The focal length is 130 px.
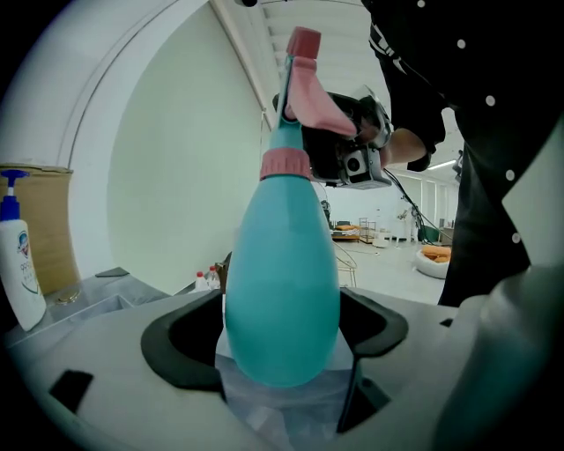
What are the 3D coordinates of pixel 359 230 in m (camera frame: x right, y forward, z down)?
(2.534, 4.023, 0.203)

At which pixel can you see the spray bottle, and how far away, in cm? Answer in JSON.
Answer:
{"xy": [283, 290], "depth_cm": 6.4}

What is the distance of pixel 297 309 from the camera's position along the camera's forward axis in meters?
0.061

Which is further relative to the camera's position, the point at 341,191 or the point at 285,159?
the point at 341,191

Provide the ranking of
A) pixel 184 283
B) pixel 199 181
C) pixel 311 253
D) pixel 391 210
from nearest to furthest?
pixel 311 253 < pixel 184 283 < pixel 199 181 < pixel 391 210

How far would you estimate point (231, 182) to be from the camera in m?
1.091

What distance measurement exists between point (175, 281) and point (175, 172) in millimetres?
550

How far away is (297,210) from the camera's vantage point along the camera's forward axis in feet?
0.260

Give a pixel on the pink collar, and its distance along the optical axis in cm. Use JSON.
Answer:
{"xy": [285, 164], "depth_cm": 8.6}

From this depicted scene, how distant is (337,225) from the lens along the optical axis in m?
4.242

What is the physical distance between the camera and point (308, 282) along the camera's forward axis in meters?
0.066

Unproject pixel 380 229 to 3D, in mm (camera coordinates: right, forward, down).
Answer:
(2999, 3574, 163)

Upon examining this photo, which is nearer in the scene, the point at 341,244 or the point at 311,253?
the point at 311,253

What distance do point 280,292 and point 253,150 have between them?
1815 mm

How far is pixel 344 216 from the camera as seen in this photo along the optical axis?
13.769ft

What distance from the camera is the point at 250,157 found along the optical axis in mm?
1487

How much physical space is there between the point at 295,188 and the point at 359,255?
3.406 metres

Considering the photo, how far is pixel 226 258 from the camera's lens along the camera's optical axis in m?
1.038

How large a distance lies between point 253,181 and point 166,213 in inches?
49.17
